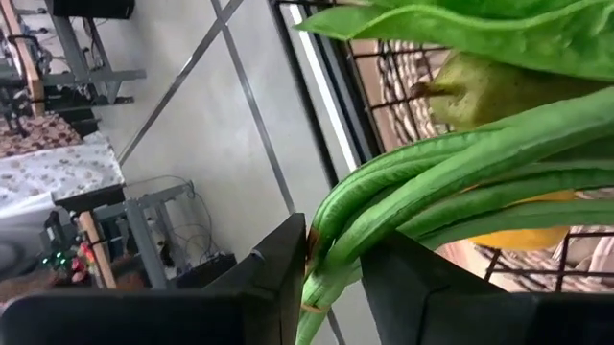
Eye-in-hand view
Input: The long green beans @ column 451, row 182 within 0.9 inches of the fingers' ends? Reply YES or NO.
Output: NO
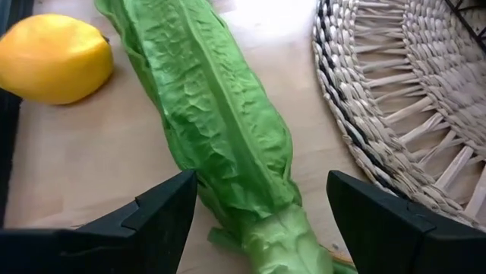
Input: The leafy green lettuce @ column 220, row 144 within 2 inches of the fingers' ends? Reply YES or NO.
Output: YES
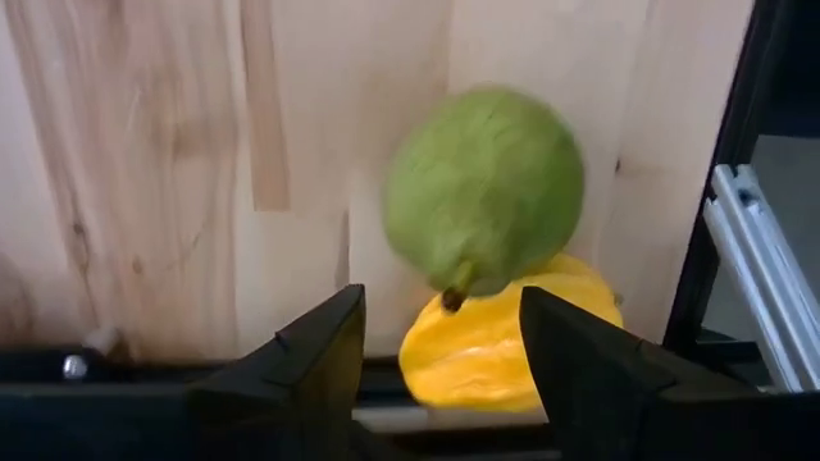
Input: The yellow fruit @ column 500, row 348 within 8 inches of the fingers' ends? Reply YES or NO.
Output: YES
